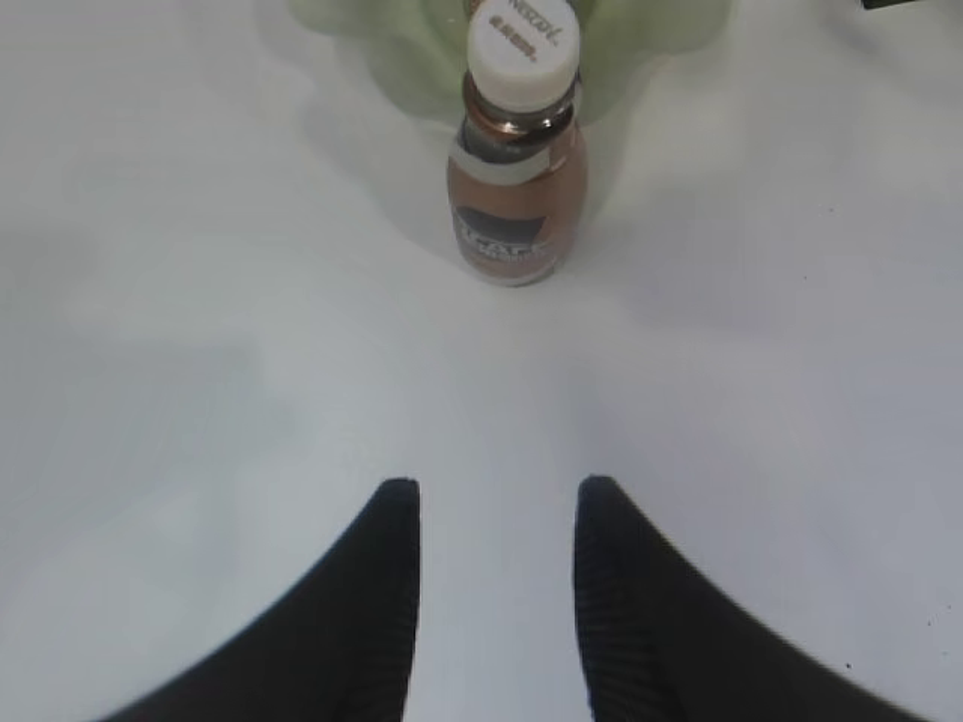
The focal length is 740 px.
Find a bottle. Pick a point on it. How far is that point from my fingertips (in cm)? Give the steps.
Where the fingertips would meet: pixel (496, 531), depth ≈ 12.0 cm
Bottle: pixel (516, 158), depth ≈ 24.9 cm
Forward = object depth − fingertip depth = 24.9 − 12.0 = 12.9 cm
Right of the fingertips ≈ 0.9 cm
Down from the fingertips ≈ -9.2 cm
Straight-line distance = √(forward² + right² + down²) = √(12.9² + 0.9² + (-9.2)²) = 15.9 cm
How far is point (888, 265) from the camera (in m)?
0.362
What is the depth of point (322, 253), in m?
0.373
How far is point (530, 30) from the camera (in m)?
0.209
